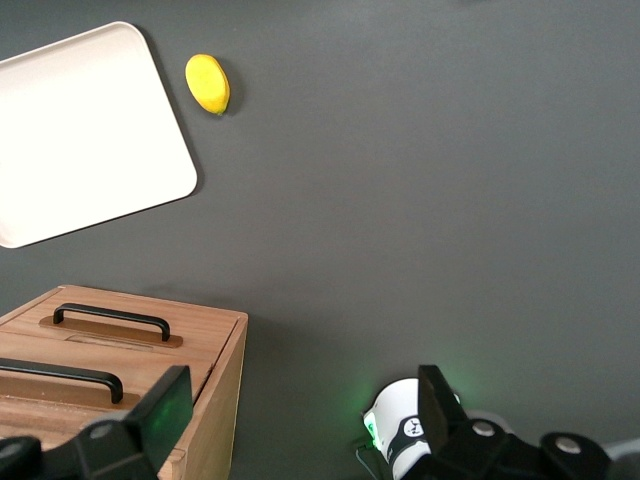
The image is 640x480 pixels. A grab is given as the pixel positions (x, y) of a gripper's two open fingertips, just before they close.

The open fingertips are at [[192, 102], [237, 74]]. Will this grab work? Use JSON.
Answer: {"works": true}

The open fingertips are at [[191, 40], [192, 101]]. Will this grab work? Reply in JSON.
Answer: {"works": false, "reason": "slips"}

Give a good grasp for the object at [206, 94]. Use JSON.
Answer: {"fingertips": [[191, 98], [235, 73]]}

